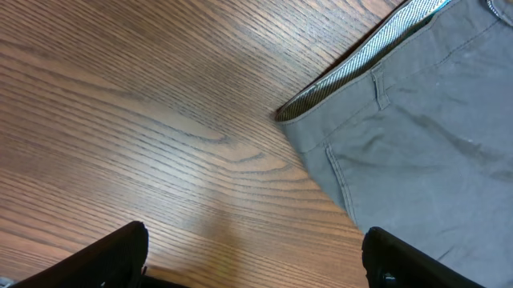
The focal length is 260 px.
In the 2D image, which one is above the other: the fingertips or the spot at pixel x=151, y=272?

the fingertips

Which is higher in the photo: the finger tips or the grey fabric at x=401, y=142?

the grey fabric at x=401, y=142

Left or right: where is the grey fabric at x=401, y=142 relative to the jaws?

right

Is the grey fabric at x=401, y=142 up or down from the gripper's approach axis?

down

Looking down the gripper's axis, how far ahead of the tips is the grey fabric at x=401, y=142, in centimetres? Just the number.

16.5

